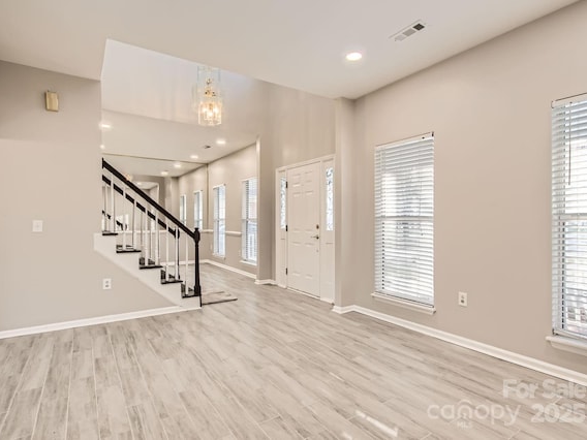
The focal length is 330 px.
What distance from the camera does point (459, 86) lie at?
3.18 metres

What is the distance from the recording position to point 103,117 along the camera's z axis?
16.4ft

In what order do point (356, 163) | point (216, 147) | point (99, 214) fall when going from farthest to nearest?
1. point (216, 147)
2. point (356, 163)
3. point (99, 214)

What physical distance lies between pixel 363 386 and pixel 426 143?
246 cm

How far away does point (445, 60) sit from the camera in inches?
129

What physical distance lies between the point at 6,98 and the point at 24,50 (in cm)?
56

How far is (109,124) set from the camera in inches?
211

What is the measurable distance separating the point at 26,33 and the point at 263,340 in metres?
3.45

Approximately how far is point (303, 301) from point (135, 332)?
2316 millimetres

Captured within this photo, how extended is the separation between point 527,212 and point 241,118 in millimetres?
4482

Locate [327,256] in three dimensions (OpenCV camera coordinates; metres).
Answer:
(0.49, 0.54, 4.81)

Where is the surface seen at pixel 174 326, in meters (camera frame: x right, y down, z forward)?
(-1.33, 1.19, 3.55)

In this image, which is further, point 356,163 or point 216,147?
point 216,147

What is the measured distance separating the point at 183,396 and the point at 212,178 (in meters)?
7.08

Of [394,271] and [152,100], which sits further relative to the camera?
[152,100]

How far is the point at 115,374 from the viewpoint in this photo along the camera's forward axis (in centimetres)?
242

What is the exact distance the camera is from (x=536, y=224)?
8.73 feet

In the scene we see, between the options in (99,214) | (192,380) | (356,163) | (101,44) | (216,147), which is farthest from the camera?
(216,147)

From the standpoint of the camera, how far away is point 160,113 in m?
5.02

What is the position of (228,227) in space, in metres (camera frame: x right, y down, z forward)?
(-1.55, 0.19, 7.71)

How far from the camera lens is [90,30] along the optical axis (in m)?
2.65

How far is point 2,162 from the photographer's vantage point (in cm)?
314

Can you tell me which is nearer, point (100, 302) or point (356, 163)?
point (100, 302)
